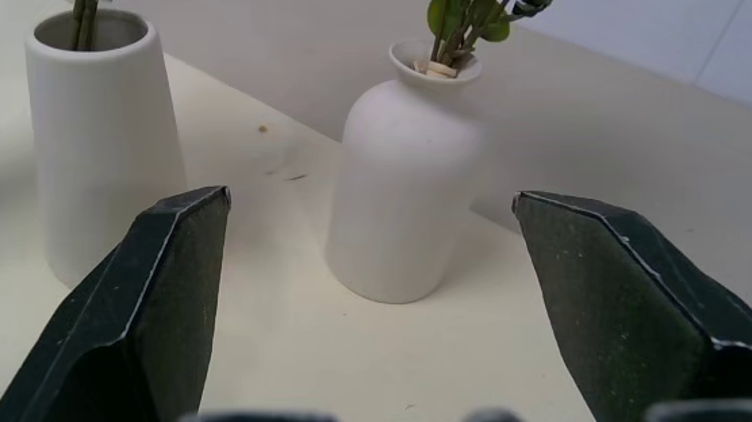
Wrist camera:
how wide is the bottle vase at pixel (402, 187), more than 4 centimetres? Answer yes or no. yes
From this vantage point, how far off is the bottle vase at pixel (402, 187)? About 26.0 centimetres.
